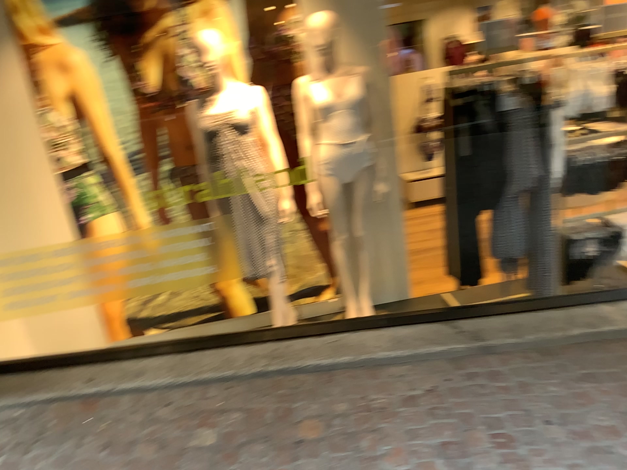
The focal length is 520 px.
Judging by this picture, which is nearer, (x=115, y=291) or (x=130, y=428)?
(x=130, y=428)

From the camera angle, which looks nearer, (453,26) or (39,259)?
(39,259)

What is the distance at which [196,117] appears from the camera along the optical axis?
8.79 feet

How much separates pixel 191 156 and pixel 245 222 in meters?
0.47

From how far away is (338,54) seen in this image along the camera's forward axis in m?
2.94

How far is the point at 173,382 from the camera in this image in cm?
239

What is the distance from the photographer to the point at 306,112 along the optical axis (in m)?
2.74

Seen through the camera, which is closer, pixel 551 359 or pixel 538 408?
pixel 538 408

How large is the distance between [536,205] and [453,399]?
1375 millimetres

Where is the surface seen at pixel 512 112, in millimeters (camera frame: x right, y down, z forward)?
(1050, -632, 2672)

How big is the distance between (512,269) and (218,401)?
77.0 inches

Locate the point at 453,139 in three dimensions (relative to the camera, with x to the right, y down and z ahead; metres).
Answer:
(0.77, -0.51, 2.77)

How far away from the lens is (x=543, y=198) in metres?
2.97

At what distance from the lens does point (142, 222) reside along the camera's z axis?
241 cm

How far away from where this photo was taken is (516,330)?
8.44 ft

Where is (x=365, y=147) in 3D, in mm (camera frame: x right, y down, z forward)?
(341, -530, 3109)

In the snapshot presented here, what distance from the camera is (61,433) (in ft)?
6.97

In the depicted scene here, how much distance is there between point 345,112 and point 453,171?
26.5 inches

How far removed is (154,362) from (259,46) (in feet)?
5.74

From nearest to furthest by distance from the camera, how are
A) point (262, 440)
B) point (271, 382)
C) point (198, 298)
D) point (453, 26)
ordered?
point (262, 440)
point (271, 382)
point (453, 26)
point (198, 298)

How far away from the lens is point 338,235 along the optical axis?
10.4ft

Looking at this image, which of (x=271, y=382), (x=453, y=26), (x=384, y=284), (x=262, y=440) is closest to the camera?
(x=262, y=440)

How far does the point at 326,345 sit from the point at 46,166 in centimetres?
187
